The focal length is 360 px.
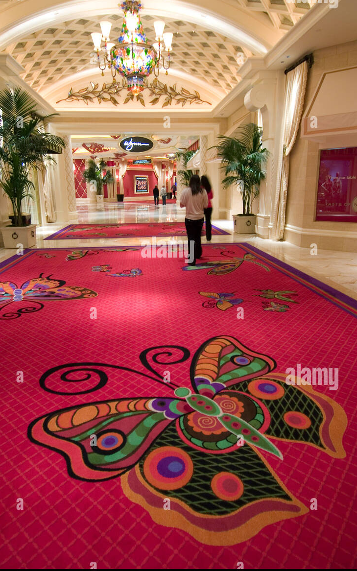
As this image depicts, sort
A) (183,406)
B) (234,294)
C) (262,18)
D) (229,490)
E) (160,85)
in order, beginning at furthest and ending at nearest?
(160,85) → (262,18) → (234,294) → (183,406) → (229,490)

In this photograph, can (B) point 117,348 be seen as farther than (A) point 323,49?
No

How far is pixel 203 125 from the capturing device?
12705mm

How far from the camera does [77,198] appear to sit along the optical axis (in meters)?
27.6

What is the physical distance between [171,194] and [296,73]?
25.2 m

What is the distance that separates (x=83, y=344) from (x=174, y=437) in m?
1.27

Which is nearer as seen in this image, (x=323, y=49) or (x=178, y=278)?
(x=178, y=278)

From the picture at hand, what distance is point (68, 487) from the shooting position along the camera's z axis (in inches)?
61.0

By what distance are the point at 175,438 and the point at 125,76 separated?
24.1 feet

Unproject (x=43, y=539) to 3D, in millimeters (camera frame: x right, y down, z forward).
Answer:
(-491, 919, 1331)

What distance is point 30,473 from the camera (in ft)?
5.30

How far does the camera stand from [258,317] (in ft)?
11.2

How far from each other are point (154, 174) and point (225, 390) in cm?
3047

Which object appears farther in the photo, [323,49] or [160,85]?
[160,85]

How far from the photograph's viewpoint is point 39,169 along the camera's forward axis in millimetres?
10347

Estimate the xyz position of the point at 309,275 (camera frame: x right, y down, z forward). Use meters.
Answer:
(1.75, -0.14, 4.91)

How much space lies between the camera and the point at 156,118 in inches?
483

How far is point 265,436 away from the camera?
6.09 ft

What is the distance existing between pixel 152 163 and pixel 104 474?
30.2m

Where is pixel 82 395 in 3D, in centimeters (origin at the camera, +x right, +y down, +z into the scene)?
(-58, 66, 217)

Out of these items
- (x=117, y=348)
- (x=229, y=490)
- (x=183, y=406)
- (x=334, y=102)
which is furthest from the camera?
(x=334, y=102)

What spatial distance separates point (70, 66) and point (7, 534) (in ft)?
40.3

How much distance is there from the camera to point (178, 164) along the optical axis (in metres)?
23.7
